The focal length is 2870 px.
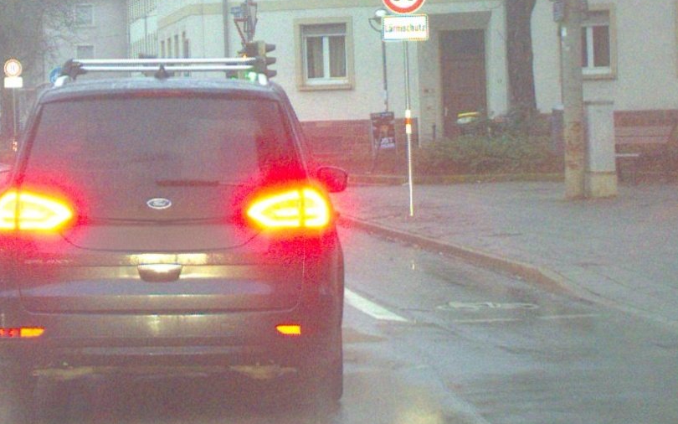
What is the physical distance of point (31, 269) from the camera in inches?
639

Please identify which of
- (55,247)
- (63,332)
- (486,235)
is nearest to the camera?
(63,332)

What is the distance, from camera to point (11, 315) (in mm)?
13586

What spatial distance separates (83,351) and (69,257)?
1.47ft

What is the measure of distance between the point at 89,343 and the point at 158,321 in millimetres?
391

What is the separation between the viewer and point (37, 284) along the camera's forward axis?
16292 millimetres

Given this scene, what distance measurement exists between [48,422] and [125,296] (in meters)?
2.73

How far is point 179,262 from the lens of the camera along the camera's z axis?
13602mm

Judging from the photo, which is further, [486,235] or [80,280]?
[486,235]

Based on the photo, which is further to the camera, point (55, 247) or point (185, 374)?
point (55, 247)

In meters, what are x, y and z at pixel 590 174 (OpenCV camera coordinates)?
(3.41, -0.50, 39.19)

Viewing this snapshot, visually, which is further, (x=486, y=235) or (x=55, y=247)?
(x=486, y=235)

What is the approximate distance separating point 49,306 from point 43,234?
343 mm

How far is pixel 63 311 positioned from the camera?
13.6 metres

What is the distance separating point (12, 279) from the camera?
1616cm

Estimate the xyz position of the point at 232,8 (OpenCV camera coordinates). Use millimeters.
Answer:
(-2701, -5097, 72419)

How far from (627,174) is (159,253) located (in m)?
26.0

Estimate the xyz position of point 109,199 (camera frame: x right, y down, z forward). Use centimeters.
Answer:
(-109, -6, 1356)

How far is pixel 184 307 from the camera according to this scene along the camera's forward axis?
13589 millimetres

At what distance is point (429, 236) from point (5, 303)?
19.1m

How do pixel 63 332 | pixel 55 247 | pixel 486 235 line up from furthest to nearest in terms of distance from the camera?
pixel 486 235
pixel 55 247
pixel 63 332

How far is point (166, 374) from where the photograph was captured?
13859 millimetres

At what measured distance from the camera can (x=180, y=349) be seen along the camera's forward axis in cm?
1351
